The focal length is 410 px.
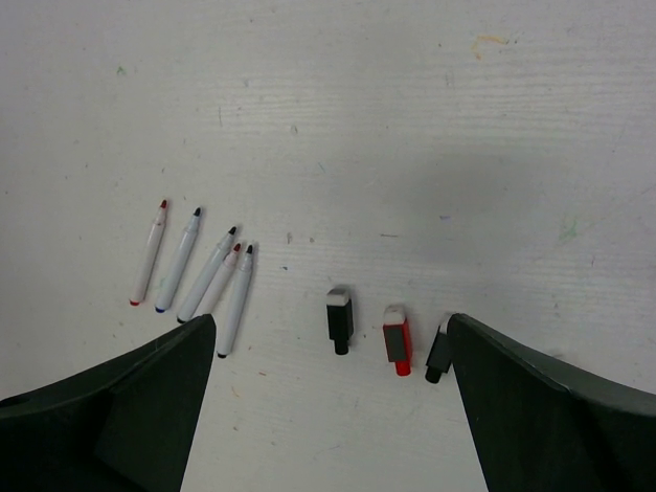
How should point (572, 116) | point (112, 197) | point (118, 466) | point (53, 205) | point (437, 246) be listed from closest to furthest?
point (118, 466) → point (572, 116) → point (437, 246) → point (112, 197) → point (53, 205)

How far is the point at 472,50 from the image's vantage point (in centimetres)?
19.9

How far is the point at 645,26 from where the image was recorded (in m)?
0.17

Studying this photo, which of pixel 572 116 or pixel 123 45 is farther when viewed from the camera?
pixel 123 45

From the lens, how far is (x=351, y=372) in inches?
10.42

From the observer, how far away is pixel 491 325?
22.7cm

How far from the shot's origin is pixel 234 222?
26.9cm

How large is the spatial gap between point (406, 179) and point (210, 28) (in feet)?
0.48

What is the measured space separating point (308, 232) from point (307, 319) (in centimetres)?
5.8

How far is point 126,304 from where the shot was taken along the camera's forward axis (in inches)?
12.62

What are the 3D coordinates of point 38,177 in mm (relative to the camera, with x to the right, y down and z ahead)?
(-226, -53, 321)

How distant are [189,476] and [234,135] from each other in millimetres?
284

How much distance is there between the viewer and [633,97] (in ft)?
0.59

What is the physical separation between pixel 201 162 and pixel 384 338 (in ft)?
0.52

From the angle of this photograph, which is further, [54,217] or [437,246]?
[54,217]

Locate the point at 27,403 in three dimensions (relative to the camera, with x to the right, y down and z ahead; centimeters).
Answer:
(-5.3, 2.8, 7.2)

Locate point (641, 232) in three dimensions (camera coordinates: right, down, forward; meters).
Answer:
(0.150, -0.006, 0.192)

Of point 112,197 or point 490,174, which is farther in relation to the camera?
point 112,197

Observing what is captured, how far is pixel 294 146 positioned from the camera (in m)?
0.24

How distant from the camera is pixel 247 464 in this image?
0.32 meters

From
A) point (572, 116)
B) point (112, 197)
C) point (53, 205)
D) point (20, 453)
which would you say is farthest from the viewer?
point (53, 205)

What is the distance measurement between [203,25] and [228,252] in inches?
5.45

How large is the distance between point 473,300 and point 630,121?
113 millimetres
